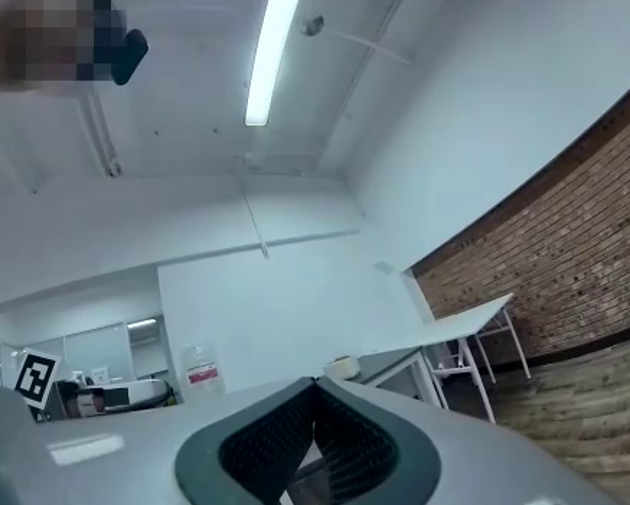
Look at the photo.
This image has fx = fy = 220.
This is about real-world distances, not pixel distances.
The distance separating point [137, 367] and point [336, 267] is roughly 3.37 m.
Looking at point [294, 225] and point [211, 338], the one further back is point [294, 225].
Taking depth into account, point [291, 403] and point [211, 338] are 1.78 m apart.
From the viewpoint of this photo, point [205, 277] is 1.77 m away.
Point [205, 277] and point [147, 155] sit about 1.55 m from each other.
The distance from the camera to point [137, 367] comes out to 2.55 m.
